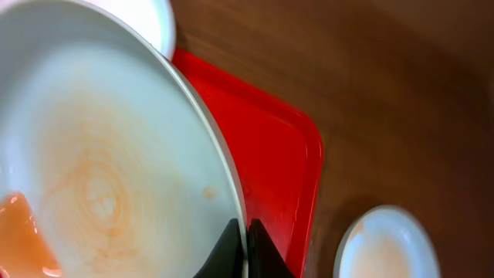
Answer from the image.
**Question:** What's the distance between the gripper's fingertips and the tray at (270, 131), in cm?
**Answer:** Around 22.2 centimeters to the tray at (270, 131).

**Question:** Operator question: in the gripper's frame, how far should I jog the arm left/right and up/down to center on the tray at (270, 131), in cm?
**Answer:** It's 3.0 centimeters to the right and 5.0 centimeters down in the gripper's frame.

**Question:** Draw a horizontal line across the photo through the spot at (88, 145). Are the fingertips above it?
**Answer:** No.

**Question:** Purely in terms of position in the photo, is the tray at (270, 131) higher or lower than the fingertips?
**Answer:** In the photo, the tray at (270, 131) appears higher than the fingertips.

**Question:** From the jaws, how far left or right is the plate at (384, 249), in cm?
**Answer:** 19.3 centimeters to the right, approximately.

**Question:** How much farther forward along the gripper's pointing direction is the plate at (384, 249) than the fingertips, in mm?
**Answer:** Estimated 179 millimeters.

